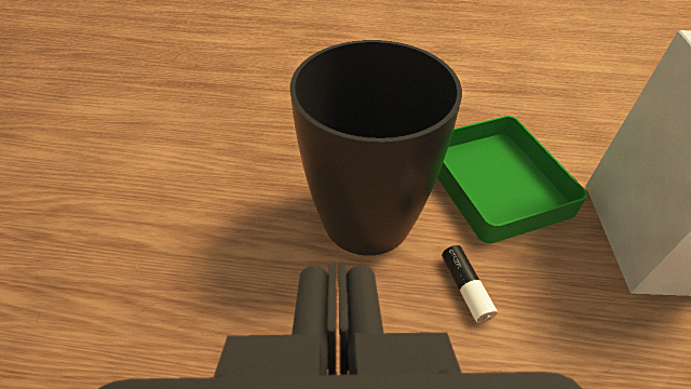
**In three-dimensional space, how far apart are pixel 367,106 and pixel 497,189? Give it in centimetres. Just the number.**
12

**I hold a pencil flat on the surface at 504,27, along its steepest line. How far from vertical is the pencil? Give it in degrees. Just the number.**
90

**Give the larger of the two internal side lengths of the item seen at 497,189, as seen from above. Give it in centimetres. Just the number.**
10

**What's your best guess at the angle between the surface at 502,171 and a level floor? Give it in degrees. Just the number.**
0

